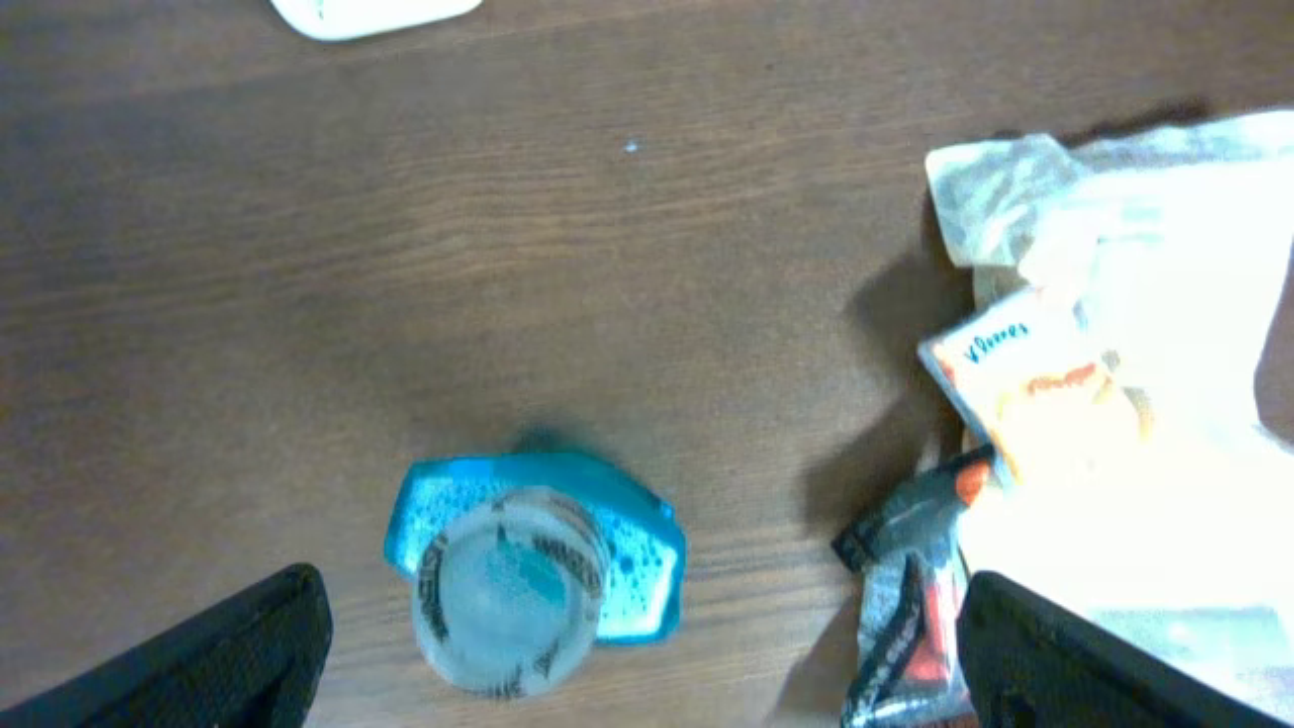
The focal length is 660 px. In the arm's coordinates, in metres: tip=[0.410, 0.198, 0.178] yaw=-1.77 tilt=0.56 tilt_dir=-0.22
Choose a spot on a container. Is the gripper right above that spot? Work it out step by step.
Container: at (530, 571)
Where the gripper would land: (637, 550)
Offset right in the picture ≈ -0.017 m
Offset up in the picture ≈ 0.003 m
Picture right, in the arm's axes = (cos(yaw), sin(yaw)) = (cos(-1.77), sin(-1.77)) = (-0.198, -0.980)
Picture up, in the arm's axes = (-sin(yaw), cos(yaw)) = (0.980, -0.198)
Move = offset right · picture right + offset up · picture up = -0.017 · (-0.198, -0.980) + 0.003 · (0.980, -0.198) = (0.006, 0.016) m
Target = tip + move = (0.410, 0.198) + (0.006, 0.016) = (0.416, 0.214) m
Length of the move = √(0.006² + 0.016²) = 0.017 m
Lined up (within 0.02 m)? 0.017 < 0.02, so yes
